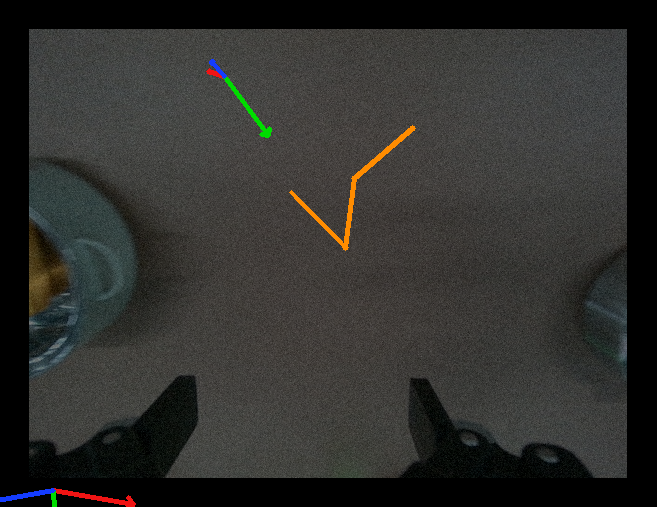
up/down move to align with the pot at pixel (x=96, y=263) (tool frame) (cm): up: 2.3
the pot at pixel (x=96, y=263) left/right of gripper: left
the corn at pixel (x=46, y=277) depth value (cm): 43.6
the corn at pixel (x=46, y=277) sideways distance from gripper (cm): left: 33.2
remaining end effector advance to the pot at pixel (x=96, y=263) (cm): 24.4
